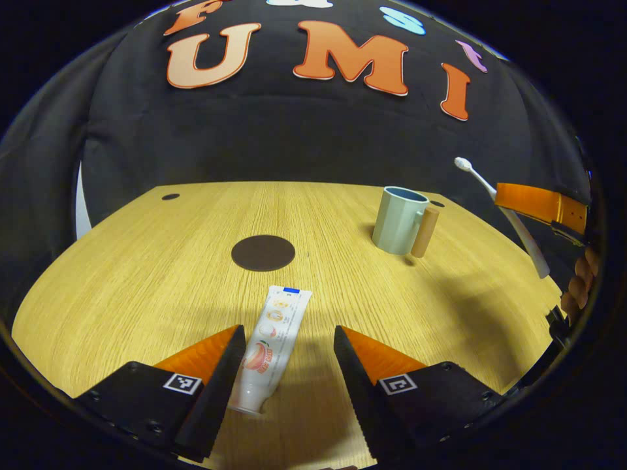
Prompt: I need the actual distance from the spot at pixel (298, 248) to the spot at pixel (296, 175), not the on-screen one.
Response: around 38.8 cm

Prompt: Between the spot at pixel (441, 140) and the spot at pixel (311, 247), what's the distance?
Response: around 71.2 cm

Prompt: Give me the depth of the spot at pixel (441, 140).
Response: around 60.8 cm

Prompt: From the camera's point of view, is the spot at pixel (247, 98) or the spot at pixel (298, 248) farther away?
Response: the spot at pixel (247, 98)

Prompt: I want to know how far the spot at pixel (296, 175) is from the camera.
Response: around 63.6 cm

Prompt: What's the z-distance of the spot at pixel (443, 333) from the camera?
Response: around 19.1 cm

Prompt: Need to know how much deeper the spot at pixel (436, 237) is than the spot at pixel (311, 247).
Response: around 7.4 cm

